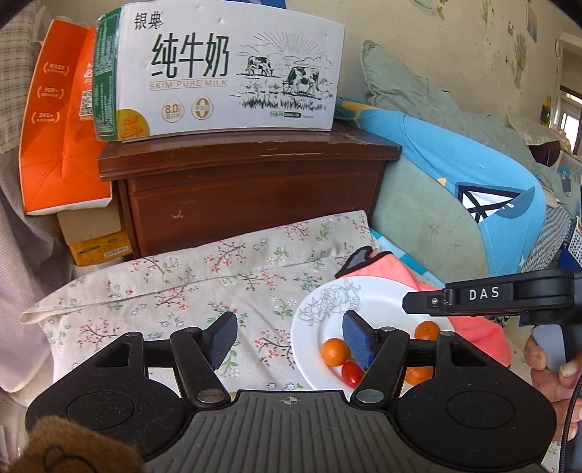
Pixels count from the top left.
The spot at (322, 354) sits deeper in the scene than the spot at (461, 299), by 11.8 cm.
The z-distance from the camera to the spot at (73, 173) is 29.9 cm.
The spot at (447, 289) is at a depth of 15.4 cm.
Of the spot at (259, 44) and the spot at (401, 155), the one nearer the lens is the spot at (259, 44).
